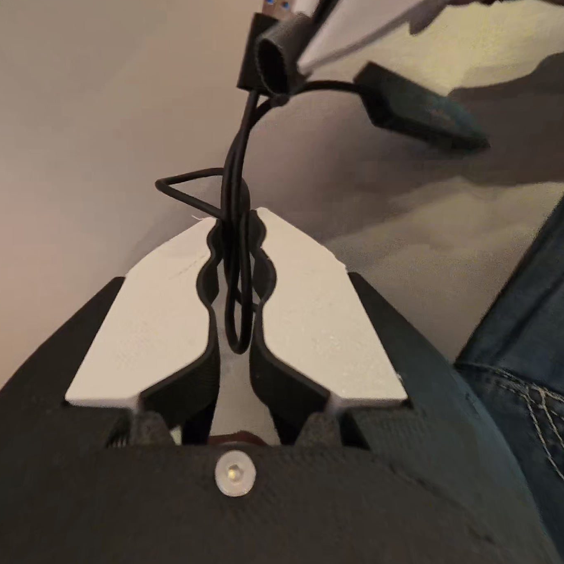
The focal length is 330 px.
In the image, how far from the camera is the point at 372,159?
0.725 feet

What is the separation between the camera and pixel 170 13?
211mm

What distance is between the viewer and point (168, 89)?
0.208 metres

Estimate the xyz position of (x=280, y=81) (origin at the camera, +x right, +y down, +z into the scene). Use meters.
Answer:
(-0.001, -0.065, 0.100)

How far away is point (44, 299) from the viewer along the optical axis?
0.191 metres

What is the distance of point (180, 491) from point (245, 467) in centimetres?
1.0

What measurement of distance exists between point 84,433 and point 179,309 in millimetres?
32

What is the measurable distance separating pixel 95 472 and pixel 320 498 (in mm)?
33

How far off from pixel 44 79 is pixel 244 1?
0.156m

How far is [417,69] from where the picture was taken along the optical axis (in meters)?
0.229

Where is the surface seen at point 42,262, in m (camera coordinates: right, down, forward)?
(-0.154, -0.012, 0.191)

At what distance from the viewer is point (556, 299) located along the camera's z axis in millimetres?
263

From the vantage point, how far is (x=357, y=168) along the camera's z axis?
21.9cm

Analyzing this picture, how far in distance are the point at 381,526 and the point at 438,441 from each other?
0.066ft

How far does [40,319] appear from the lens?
0.190 metres

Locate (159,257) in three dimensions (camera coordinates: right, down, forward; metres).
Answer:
(-0.038, -0.008, 0.096)

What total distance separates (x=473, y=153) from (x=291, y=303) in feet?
0.682

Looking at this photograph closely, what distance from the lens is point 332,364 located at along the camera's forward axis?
7.4 cm
